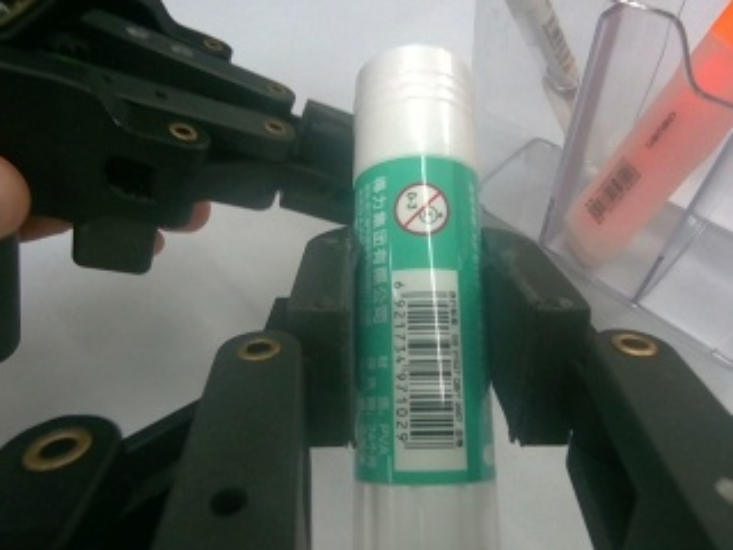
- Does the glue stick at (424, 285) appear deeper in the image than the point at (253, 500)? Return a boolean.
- true
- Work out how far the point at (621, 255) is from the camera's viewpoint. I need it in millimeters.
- around 170 mm
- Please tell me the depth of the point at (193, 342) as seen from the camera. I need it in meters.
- around 0.190 m
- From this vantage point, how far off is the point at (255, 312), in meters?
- around 0.196 m
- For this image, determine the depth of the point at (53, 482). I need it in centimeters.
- around 4.9 cm
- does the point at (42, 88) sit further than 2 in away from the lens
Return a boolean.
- true
